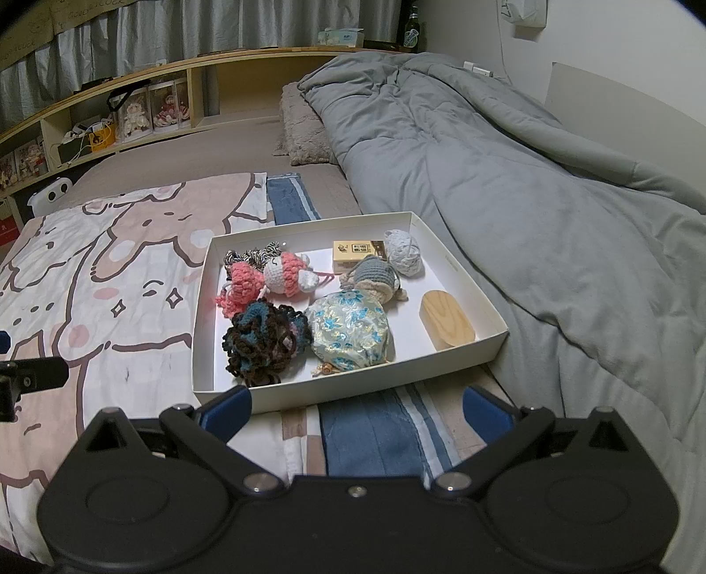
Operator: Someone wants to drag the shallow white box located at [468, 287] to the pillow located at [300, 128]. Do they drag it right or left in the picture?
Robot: left
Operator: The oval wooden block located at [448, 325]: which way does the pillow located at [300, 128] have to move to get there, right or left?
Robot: right
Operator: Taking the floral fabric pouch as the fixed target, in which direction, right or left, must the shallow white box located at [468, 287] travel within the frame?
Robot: left
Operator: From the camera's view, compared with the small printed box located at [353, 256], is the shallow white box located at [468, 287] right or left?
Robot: right
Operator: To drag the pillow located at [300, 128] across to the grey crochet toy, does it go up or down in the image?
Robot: down
